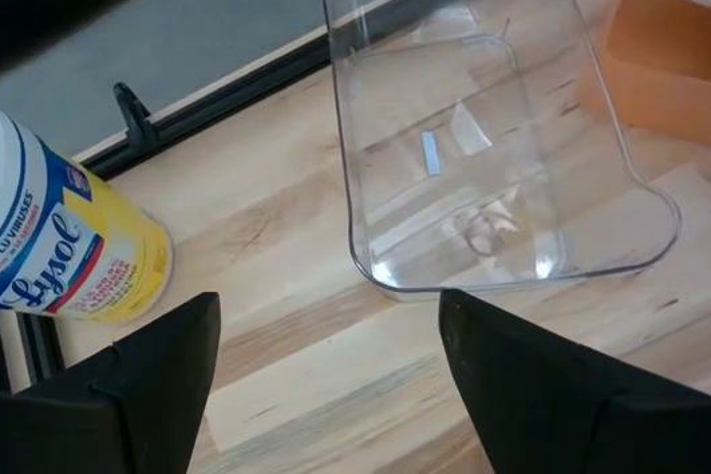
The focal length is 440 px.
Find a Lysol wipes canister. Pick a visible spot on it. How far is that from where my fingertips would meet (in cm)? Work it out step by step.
Where the fingertips would meet: pixel (334, 313), depth ~ 11.0 cm
Lysol wipes canister: pixel (11, 247), depth ~ 22.0 cm
Ahead = object depth - fingertip depth = 22.0 - 11.0 = 11.0 cm
Right of the fingertips ~ -15.5 cm
Down from the fingertips ~ -1.4 cm
Straight-line distance = sqrt(ahead**2 + right**2 + down**2) = sqrt(11.0**2 + (-15.5)**2 + (-1.4)**2) = 19.1 cm
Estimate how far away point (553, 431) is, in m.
0.067
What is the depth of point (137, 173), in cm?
42.0
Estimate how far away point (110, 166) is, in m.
0.413
